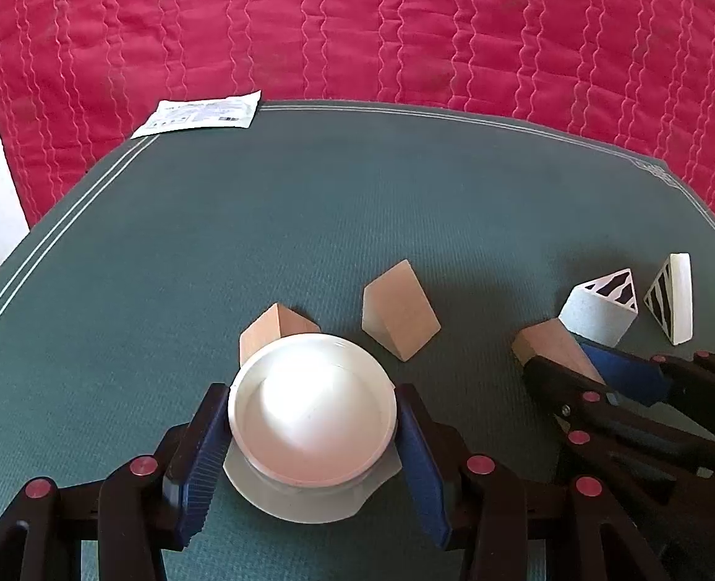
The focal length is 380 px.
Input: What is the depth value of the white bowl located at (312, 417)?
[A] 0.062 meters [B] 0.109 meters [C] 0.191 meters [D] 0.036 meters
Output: B
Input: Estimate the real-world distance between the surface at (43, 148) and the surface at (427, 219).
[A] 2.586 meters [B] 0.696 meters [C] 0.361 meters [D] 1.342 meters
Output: B
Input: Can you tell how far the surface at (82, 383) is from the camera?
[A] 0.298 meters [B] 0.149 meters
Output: B
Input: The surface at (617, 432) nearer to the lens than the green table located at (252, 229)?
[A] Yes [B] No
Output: A
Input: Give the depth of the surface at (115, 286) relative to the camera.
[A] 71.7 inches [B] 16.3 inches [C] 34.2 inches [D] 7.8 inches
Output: D
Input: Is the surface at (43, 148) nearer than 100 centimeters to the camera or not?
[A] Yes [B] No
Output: A
